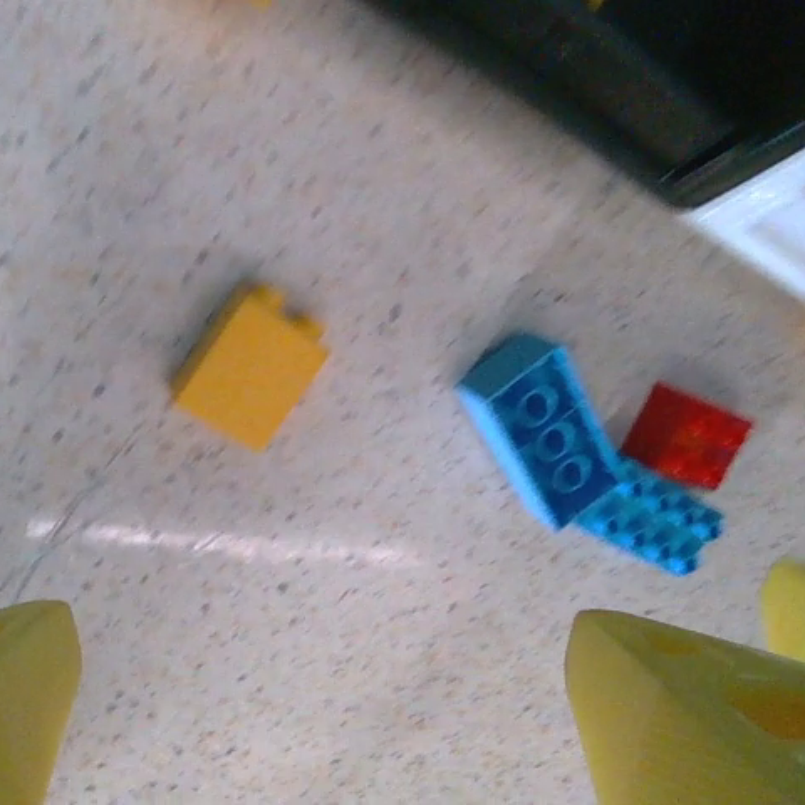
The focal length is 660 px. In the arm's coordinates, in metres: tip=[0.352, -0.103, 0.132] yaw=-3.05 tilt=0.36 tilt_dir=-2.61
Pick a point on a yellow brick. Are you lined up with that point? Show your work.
Yellow brick: pixel (250, 364)
Spot straight below the gripper: (206, 409)
Offset right in the picture: about 0.013 m
Offset up in the picture: about 0.013 m
Picture right, in the arm's axes = (cos(yaw), sin(yaw)) = (cos(-3.05), sin(-3.05)) = (-0.996, -0.091)
Picture up, in the arm's axes = (-sin(yaw), cos(yaw)) = (0.091, -0.996)
Move = offset right * picture right + offset up * picture up = 0.013 * (-0.996, -0.091) + 0.013 * (0.091, -0.996) = (-0.012, -0.014) m
Goal = tip + move = (0.352, -0.103) + (-0.012, -0.014) = (0.340, -0.117) m
Distance to move = sqrt((-0.012)^2 + (-0.014)^2) = 0.018 m
Lined up (within 0.02 m)? 0.018 < 0.02, so yes
